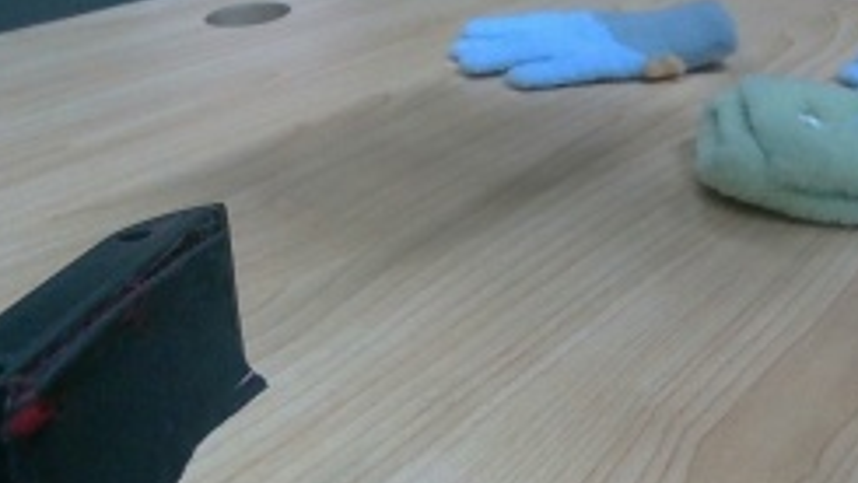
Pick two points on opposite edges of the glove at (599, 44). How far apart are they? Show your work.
Real span: about 13.0 cm
Edges: (453, 56), (732, 35)
Span in pixels = sqrt((732 - 453)^2 + (56 - 35)^2) = 280 px
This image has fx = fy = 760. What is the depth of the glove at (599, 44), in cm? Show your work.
Depth = focal length * real span / span in pixels = 760 * 13.0 / 280 = 35.3 cm
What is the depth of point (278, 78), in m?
0.36
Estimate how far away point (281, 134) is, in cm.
30.9
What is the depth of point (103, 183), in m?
0.28
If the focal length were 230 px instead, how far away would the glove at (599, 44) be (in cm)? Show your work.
Depth = focal length * real span / span in pixels = 230 * 13.0 / 280 = 10.7 cm
